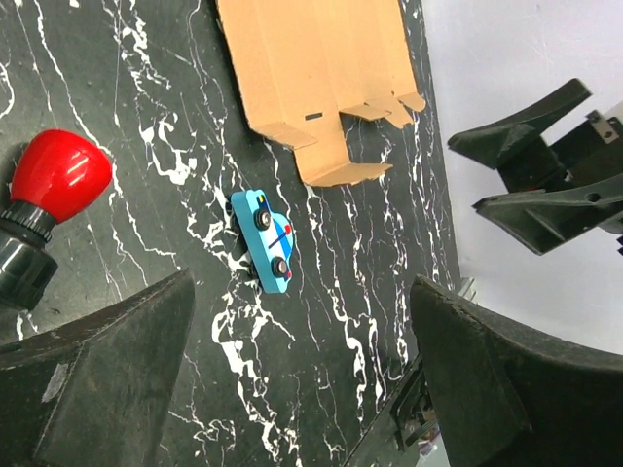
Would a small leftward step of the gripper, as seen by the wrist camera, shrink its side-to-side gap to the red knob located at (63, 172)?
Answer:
yes
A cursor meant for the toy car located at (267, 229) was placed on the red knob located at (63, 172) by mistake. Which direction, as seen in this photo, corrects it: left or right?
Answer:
right
